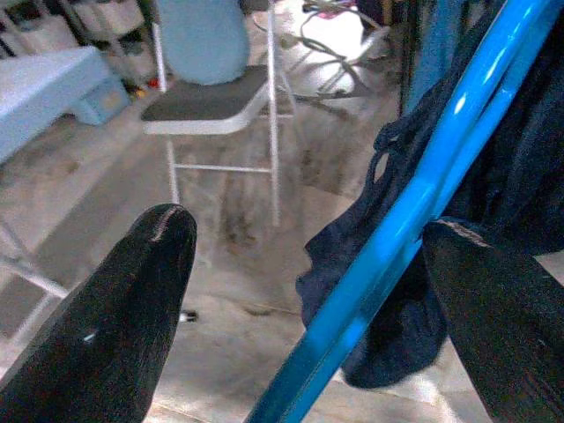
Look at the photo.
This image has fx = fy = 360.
Camera-to-blue bar at 414,229 range in centimeters?
Answer: 10.8 cm, roughly.
Work out whether pixel 48,285 or pixel 450,328 is the more distant one.
Answer: Pixel 48,285 is further.
From this vantage point, how far off is pixel 242,351 in centimeters?
Answer: The depth is 93.2 cm.
Is pixel 254,355 located more distant from the camera compared to pixel 343,190? (Y/N)
Answer: N
Looking at this photo, is pixel 463,356 or pixel 100,61 farther from where the picture was taken?
Answer: I think pixel 100,61.
